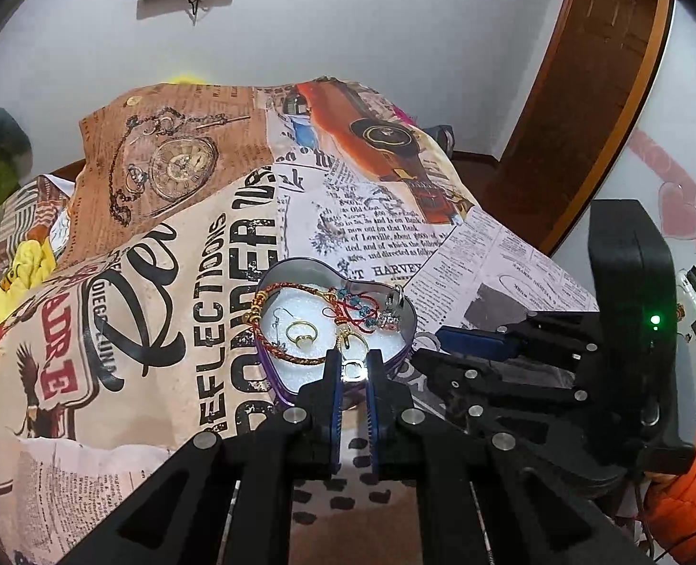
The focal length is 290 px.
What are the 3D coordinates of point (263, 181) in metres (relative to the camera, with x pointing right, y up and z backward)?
(-0.100, 0.119, -0.322)

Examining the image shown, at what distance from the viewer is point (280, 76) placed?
1.081 metres

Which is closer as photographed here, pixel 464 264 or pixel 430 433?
pixel 430 433

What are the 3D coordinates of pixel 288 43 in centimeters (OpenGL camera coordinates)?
(-27.1, 105.6, -95.6)

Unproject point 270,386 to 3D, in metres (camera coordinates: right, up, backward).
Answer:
(-0.046, -0.061, -0.160)

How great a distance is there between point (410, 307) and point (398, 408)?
10.5 centimetres

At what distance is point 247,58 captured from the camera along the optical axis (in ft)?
3.102

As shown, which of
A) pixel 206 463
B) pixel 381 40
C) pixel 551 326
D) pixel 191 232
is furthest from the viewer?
pixel 381 40

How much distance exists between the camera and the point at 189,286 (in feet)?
0.681

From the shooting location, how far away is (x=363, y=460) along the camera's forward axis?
134mm

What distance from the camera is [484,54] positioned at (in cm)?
121.8

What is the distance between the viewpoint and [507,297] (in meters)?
0.240

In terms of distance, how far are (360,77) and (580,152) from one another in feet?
4.472

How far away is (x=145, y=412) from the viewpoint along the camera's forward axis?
147mm

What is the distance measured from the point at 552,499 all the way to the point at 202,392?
184 millimetres

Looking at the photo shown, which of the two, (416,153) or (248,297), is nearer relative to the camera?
(248,297)

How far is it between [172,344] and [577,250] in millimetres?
1332

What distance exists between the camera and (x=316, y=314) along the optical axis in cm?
18.3

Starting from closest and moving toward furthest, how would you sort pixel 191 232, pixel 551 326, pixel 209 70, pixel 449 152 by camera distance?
pixel 551 326
pixel 191 232
pixel 209 70
pixel 449 152

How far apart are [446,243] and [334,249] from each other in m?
0.117

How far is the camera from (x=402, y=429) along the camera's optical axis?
0.074 m

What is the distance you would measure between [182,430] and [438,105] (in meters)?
1.884

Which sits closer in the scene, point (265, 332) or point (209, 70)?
point (265, 332)
